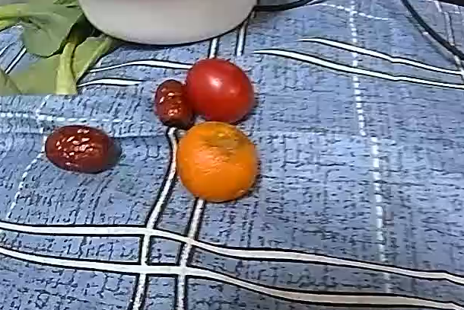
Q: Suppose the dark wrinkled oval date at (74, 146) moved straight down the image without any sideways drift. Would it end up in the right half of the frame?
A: no
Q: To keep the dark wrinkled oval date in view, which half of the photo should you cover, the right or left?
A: right
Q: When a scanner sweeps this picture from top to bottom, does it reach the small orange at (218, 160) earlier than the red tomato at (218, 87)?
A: no
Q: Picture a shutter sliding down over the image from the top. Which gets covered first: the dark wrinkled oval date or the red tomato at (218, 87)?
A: the red tomato
